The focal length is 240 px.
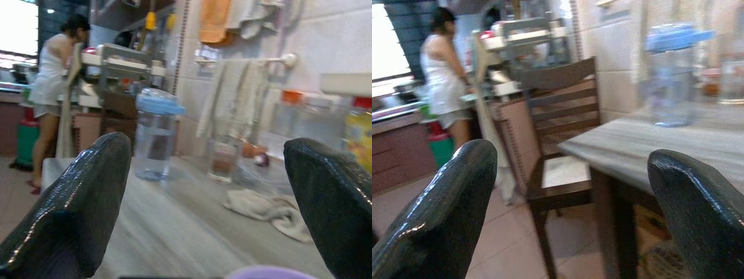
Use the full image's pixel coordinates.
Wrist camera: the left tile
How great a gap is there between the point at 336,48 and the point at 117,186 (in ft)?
2.838

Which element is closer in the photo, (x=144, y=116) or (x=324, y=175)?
(x=324, y=175)

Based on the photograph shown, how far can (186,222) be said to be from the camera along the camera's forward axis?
39.0 centimetres

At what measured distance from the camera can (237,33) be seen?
1.035 meters

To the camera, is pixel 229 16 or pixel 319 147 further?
pixel 229 16

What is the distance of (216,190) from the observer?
532mm

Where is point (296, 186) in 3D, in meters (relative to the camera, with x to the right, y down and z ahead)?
(0.042, 0.019, 0.090)

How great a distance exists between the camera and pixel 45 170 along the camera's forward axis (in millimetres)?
469

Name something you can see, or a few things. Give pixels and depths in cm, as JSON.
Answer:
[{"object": "crumpled cloth", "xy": [264, 209], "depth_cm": 45.6}]

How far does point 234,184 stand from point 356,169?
52.0 cm

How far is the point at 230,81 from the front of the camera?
39.81 inches

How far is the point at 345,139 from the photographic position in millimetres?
620

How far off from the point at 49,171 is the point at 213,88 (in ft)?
2.588

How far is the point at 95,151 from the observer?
0.253 feet

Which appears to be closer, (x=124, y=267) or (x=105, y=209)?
(x=105, y=209)

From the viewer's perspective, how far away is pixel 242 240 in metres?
0.371

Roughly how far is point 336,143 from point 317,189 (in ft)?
2.224

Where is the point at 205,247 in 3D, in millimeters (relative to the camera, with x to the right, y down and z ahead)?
(27, 158, 337)
